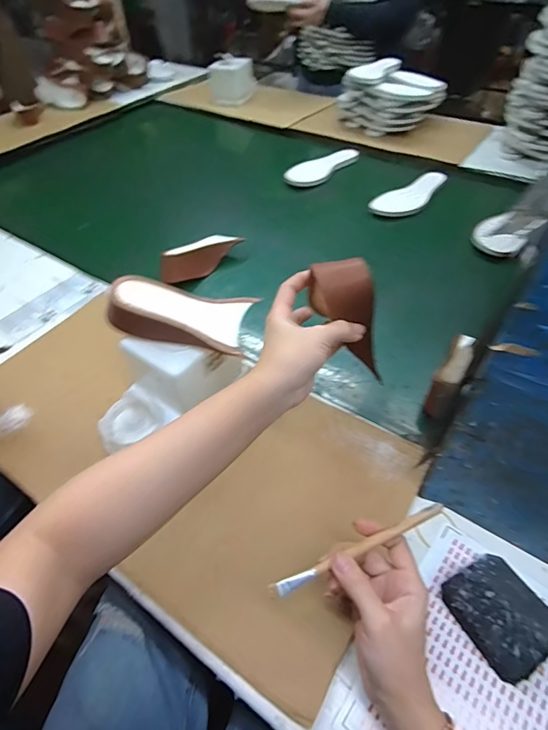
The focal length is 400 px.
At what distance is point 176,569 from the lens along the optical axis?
40.0 cm

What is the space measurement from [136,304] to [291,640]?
0.358 metres

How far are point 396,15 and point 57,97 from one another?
1082 millimetres

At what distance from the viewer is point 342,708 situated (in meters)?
0.327

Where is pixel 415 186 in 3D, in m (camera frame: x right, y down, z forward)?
(0.324, -0.407, 0.920)

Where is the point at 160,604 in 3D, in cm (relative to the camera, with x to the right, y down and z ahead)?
(-10.8, 22.6, 38.1)

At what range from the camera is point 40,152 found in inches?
44.42

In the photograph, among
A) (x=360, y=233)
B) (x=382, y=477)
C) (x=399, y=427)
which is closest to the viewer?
(x=382, y=477)

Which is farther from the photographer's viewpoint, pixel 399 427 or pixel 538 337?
pixel 399 427

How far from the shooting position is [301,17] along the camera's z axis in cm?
115.3

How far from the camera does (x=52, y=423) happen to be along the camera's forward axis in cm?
52.1

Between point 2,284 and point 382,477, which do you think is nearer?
point 382,477

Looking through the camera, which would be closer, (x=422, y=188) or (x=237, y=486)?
(x=237, y=486)

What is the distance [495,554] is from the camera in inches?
15.74

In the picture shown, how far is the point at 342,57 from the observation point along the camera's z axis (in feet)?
4.260

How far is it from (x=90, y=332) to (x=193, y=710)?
0.523 metres

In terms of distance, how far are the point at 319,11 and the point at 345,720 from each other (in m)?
1.533

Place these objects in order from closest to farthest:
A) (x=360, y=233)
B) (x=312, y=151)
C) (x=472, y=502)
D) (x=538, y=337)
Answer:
(x=538, y=337), (x=472, y=502), (x=360, y=233), (x=312, y=151)

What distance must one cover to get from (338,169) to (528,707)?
3.345 ft

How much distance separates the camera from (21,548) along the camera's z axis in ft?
0.873

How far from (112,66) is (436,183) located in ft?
3.579

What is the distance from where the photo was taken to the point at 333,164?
101.5cm

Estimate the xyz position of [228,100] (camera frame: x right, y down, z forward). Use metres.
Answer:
(-0.156, -0.900, 1.373)
